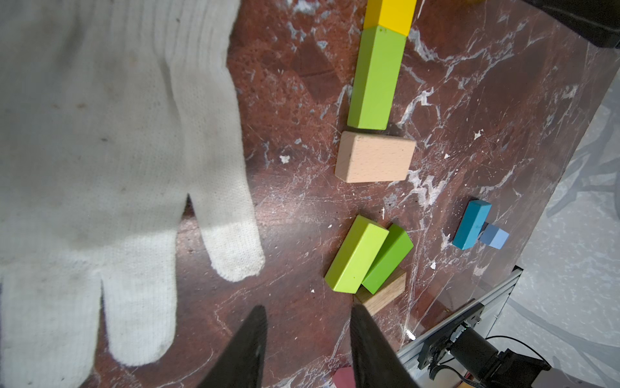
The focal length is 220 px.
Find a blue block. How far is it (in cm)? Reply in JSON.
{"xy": [479, 208], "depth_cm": 26.5}
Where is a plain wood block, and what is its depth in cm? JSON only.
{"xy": [373, 156], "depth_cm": 14.5}
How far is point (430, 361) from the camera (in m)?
0.40
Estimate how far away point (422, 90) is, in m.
0.17
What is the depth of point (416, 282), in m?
0.28
